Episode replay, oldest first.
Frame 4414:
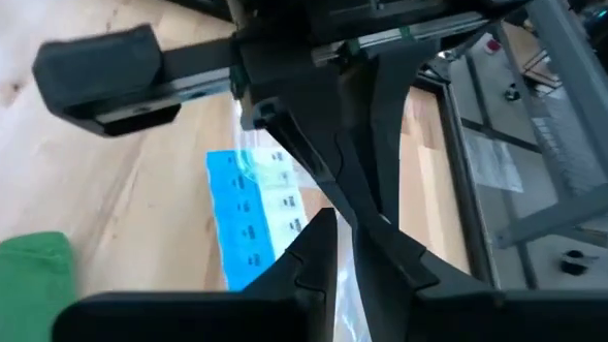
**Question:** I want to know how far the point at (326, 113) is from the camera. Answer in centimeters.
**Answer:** 12.0

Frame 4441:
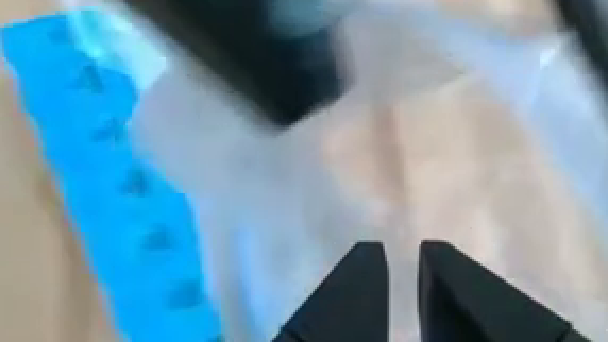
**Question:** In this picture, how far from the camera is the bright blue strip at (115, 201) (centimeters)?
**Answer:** 29.3

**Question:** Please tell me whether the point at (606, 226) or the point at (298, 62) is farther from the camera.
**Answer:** point at (606, 226)

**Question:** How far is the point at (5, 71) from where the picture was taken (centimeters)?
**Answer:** 33.7

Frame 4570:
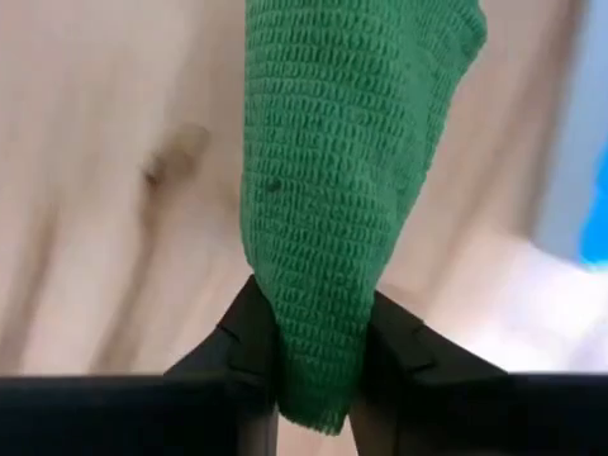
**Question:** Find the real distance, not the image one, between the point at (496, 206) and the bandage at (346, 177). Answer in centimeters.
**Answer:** 14.1

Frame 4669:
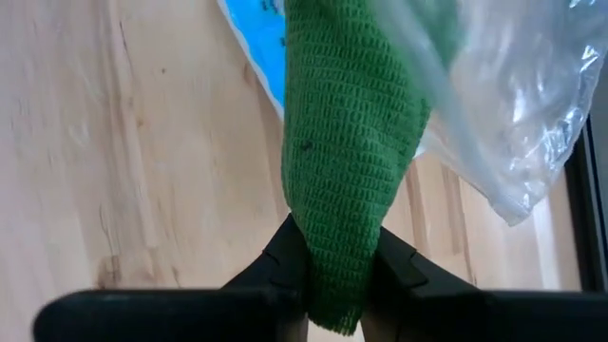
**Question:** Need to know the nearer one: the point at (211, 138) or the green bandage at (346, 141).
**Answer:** green bandage at (346, 141)

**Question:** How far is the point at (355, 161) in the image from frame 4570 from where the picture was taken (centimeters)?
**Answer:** 7.6

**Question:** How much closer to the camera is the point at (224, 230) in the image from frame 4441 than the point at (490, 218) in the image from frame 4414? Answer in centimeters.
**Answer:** 134.6

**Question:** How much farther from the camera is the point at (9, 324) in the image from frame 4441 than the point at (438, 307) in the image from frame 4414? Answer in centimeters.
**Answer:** 24.1

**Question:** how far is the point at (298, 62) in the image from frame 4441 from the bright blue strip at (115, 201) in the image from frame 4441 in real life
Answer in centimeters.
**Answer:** 22.5

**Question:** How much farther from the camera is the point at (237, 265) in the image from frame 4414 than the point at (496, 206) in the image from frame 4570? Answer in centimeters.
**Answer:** 10.5

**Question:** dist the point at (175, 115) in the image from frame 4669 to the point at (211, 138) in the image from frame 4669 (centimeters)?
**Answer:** 3.0

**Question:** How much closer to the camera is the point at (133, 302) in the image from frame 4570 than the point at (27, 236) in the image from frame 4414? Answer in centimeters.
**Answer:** 10.9

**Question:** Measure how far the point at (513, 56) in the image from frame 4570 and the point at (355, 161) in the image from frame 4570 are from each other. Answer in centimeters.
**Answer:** 13.8

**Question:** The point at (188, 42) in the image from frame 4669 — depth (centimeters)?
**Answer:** 22.5

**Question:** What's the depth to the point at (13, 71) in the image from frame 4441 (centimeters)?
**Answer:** 30.5

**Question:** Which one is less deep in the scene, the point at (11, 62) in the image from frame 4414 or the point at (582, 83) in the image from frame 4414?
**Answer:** point at (11, 62) in the image from frame 4414

